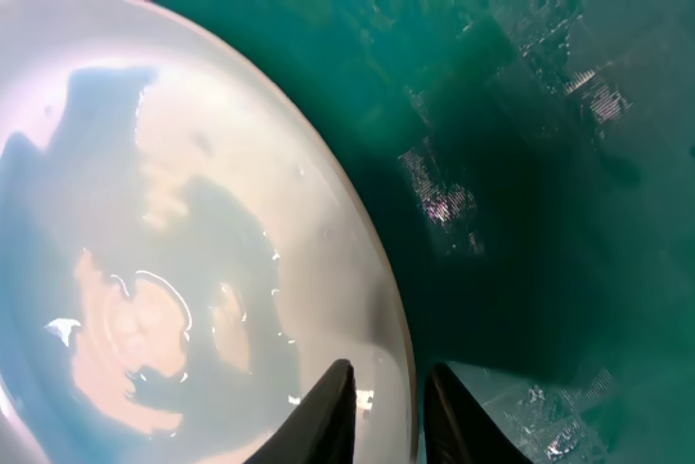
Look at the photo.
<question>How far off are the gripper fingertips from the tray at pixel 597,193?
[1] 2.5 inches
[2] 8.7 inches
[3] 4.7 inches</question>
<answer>[1] 2.5 inches</answer>
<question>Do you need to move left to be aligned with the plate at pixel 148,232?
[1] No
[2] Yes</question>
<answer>[2] Yes</answer>
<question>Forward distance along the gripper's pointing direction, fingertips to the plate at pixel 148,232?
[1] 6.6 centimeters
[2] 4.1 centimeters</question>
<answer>[2] 4.1 centimeters</answer>
